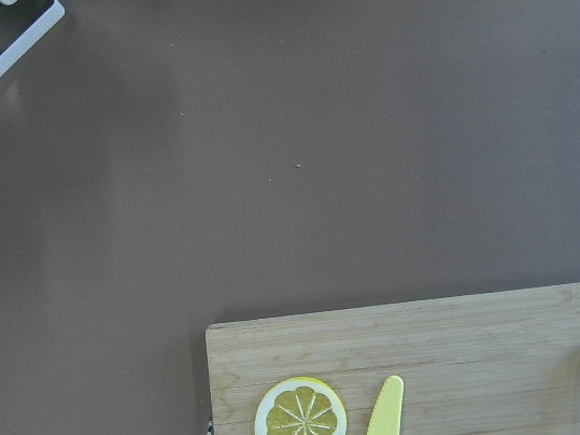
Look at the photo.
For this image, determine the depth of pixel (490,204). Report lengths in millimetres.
353

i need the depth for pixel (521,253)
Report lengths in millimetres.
348

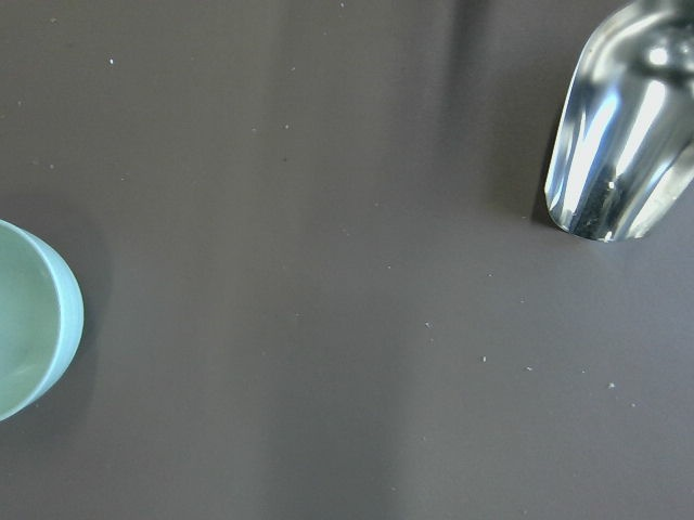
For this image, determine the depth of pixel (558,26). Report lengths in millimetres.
333

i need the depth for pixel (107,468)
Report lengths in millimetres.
357

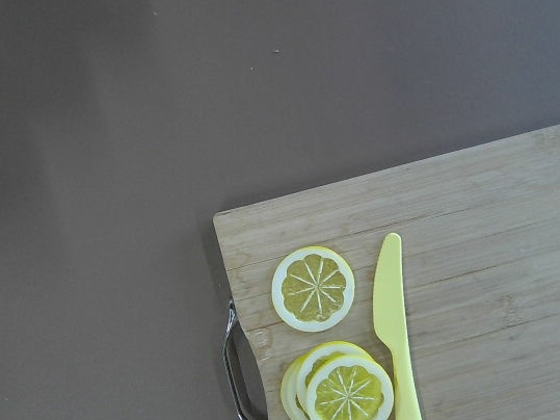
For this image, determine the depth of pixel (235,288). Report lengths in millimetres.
337

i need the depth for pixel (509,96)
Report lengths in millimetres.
356

